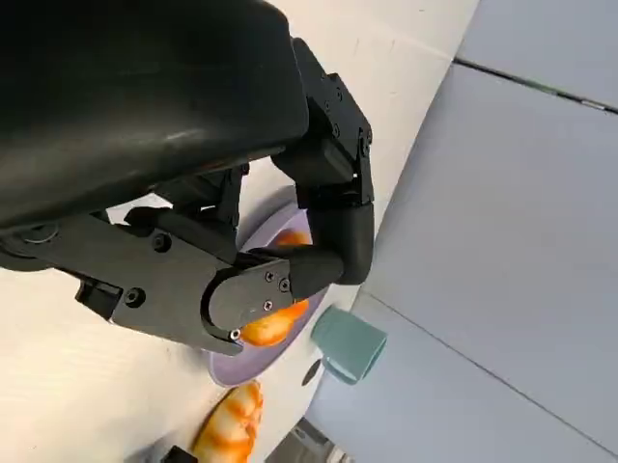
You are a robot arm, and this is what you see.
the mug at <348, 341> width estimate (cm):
9.5
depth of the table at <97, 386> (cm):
24.0
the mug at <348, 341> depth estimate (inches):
20.2
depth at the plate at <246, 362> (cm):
36.8
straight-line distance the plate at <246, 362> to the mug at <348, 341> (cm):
18.3
